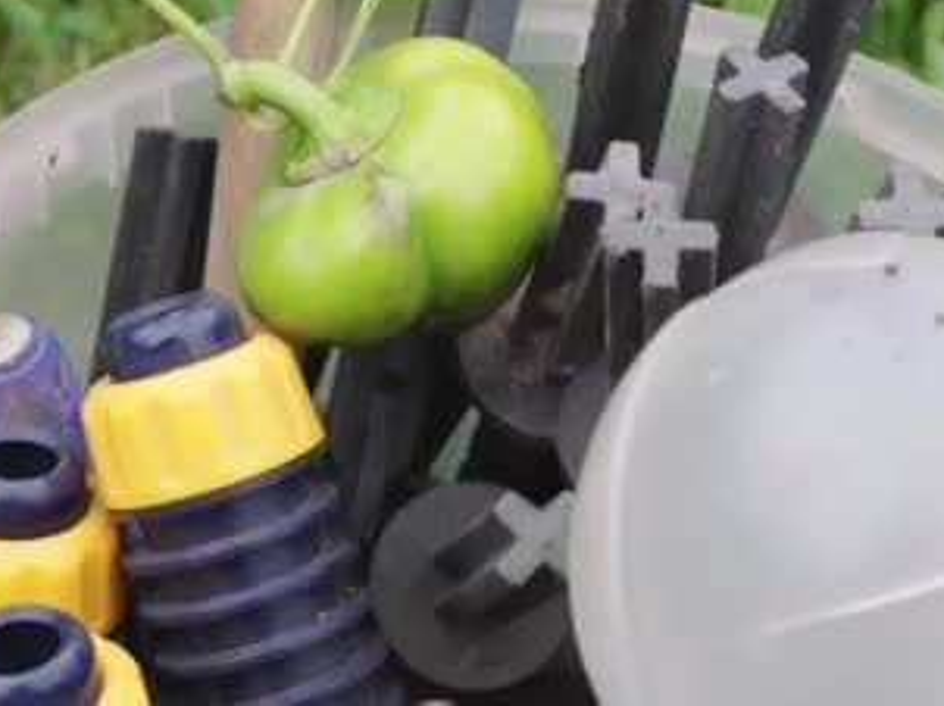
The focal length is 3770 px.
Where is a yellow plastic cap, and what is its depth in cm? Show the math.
Position in the image: (198, 426)
Edge pixels: (92, 460), (307, 392)
Size in the image = √((307 - 92)² + (460 - 392)²) = 225 px
Physical size ≈ 4.2 cm
Depth = focal length × physical size / size in the image = 3770 × 4.2 / 225 = 70.4 cm
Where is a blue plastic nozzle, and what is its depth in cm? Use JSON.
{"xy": [17, 379], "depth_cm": 73.8}
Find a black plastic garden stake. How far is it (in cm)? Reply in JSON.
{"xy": [420, 370], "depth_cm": 79.8}
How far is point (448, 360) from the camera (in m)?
0.802
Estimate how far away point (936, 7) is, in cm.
106.7
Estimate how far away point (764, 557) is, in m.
0.628
